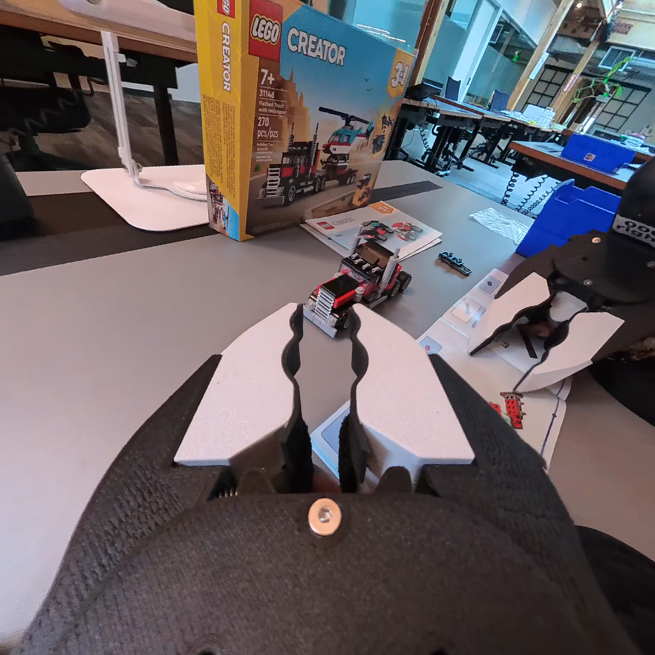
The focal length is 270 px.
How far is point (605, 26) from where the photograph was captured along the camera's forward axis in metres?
4.843

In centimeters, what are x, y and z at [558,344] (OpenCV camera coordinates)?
(18.6, 1.3, 22.1)

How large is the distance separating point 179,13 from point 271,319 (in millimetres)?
294

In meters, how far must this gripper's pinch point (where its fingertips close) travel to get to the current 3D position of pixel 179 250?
0.206

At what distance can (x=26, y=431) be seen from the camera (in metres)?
0.139

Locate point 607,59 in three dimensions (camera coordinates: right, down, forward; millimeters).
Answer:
(5062, -4840, 4963)

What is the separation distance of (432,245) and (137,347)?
0.392 m

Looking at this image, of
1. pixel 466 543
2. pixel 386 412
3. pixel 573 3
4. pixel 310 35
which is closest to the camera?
pixel 466 543

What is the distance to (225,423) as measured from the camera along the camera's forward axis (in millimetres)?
71

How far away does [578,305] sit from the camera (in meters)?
0.245

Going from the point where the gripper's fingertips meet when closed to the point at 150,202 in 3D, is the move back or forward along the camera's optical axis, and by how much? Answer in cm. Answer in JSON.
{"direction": "forward", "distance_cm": 17.4}

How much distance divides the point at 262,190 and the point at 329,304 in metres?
0.159

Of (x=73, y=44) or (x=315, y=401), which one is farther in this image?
(x=73, y=44)

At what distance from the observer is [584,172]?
1.320 metres

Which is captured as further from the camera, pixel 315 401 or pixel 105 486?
pixel 315 401

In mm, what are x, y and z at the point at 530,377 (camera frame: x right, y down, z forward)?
(163, 40, 221)

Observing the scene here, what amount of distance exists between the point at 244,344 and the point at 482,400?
0.256 ft

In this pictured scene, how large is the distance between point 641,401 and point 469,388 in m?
0.298

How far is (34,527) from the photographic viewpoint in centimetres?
11.6

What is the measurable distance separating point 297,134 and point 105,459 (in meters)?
0.308

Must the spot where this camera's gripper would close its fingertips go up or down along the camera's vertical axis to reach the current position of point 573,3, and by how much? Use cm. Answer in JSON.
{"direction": "up", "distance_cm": 577.5}

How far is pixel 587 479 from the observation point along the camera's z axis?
19.2 centimetres

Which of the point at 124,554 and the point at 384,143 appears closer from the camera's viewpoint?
the point at 124,554

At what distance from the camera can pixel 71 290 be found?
208mm

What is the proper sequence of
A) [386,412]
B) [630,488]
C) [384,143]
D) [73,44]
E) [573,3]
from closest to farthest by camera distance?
[386,412] < [630,488] < [384,143] < [73,44] < [573,3]

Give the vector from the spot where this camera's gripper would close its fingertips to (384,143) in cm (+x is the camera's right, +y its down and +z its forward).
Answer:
(8.3, -25.6, 25.3)

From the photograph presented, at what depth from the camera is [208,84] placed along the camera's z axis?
0.735 feet
